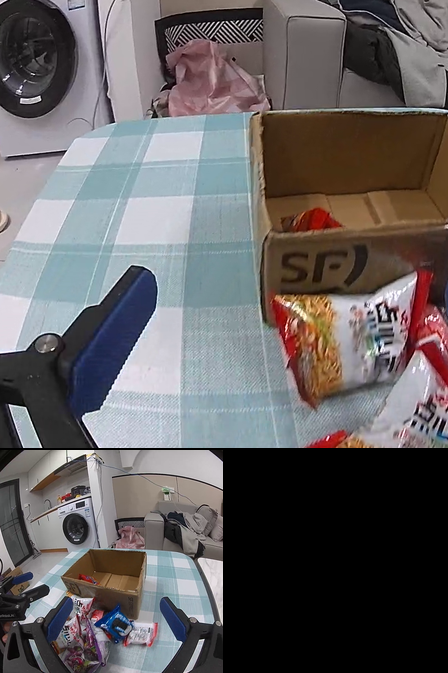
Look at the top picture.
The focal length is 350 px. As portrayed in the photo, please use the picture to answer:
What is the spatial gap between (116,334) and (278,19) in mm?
1104

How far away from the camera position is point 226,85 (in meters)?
1.446

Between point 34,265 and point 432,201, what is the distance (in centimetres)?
42.3

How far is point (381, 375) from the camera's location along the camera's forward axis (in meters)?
0.196

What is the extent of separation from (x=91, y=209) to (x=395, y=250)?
0.321 m

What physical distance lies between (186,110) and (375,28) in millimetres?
809

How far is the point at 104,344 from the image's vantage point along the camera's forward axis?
0.085m

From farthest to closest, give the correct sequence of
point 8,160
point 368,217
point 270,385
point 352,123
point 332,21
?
point 8,160
point 332,21
point 368,217
point 352,123
point 270,385

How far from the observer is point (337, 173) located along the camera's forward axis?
33.3 centimetres

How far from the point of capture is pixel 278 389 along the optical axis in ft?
0.724

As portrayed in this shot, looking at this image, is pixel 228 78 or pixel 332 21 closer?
pixel 332 21

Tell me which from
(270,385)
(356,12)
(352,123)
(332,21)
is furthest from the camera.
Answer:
(356,12)

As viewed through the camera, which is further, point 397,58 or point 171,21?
point 171,21

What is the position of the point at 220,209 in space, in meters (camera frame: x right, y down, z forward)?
(-0.004, -0.015, 0.368)

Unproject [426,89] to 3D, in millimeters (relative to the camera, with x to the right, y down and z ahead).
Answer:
(625, -412, 893)

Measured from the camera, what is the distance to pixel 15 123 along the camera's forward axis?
49.76 inches

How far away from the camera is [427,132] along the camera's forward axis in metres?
0.291

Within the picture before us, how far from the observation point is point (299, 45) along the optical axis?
894 mm

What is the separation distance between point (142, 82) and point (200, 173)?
3.454 feet

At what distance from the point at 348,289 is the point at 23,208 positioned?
1278 millimetres

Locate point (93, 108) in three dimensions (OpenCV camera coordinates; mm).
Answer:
(-530, -422, 1246)

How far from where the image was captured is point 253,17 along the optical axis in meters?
1.481

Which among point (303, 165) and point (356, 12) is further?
point (356, 12)
